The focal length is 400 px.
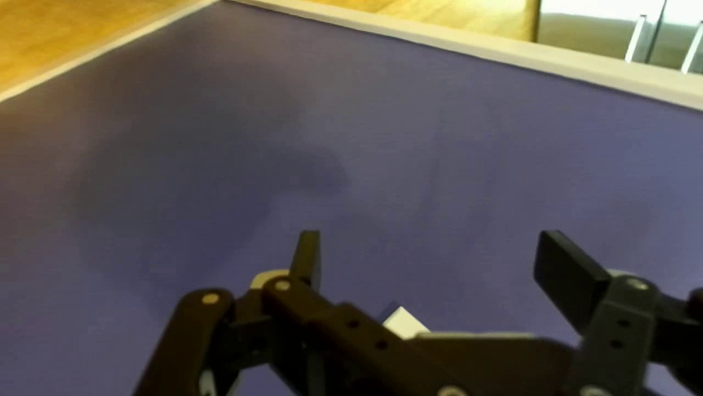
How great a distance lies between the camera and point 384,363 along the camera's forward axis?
7.8 centimetres

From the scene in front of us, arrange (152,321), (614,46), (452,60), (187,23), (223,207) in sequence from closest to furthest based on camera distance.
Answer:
(152,321), (223,207), (452,60), (187,23), (614,46)

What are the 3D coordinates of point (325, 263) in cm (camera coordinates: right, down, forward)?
(-2.4, 5.3, 34.0)

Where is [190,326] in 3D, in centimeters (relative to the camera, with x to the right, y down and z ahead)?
(-3.9, 3.0, 9.7)

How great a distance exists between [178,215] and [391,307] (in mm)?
234

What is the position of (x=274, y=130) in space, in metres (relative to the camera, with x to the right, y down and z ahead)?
(-0.094, -0.083, 0.481)

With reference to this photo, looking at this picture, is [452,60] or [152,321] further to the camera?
[452,60]

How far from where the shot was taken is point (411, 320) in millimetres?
291

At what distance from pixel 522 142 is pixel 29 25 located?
93.9cm

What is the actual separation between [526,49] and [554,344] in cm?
51.4

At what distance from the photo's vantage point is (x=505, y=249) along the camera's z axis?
1.050 feet

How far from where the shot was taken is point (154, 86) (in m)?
0.62

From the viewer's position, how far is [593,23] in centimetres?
221.3

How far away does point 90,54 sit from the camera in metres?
0.74

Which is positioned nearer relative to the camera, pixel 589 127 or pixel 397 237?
pixel 397 237

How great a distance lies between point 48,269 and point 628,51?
251.6cm

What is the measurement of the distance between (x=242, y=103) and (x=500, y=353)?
0.51m

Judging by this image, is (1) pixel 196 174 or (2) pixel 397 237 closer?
(2) pixel 397 237

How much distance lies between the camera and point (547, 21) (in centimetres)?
245.5

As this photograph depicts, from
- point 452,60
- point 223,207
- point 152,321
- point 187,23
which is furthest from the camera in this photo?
point 187,23

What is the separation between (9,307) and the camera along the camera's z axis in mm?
348

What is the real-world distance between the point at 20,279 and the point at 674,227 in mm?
557

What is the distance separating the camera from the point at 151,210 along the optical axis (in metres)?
0.41
